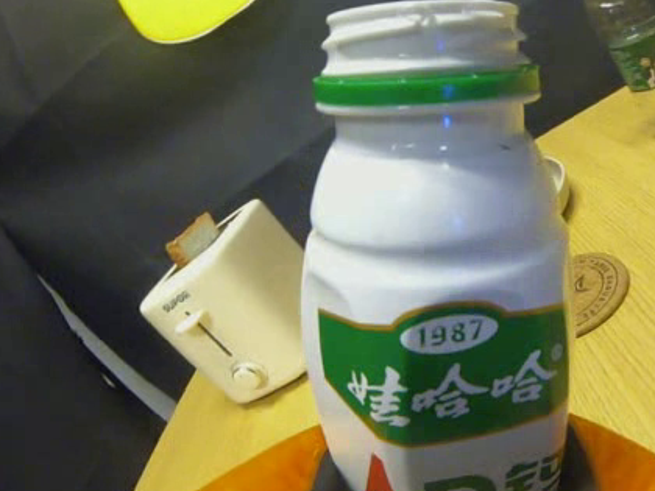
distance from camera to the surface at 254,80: 748 millimeters
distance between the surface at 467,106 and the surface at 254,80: 740 millimeters
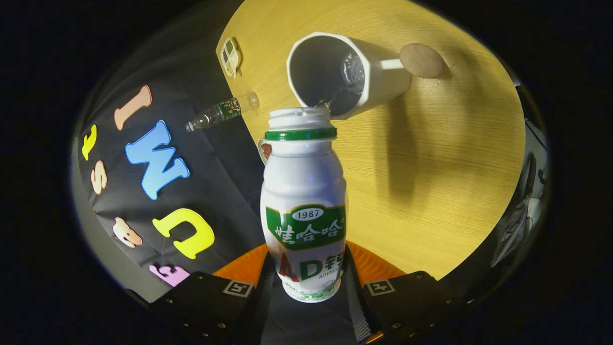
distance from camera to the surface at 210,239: 655 millimeters
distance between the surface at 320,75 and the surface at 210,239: 888 millimeters
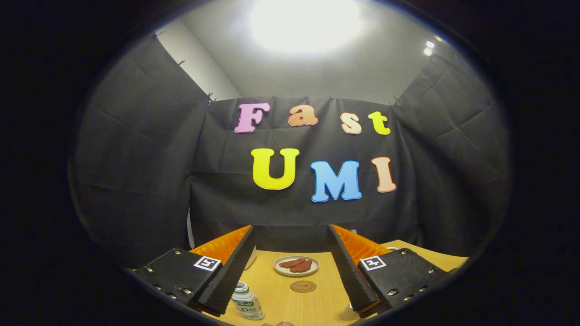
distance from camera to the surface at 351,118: 1045 millimeters
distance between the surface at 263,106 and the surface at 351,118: 715 millimeters
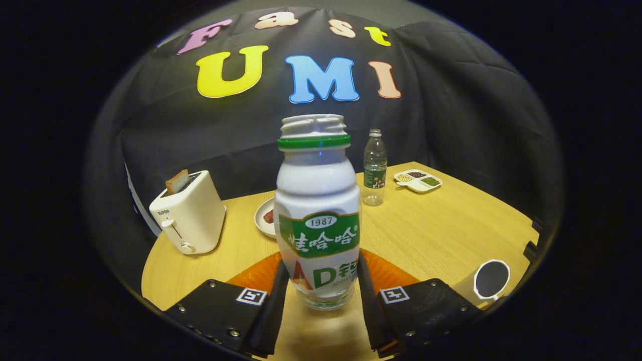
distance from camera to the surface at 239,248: 298 millimeters
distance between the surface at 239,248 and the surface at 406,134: 994 millimeters
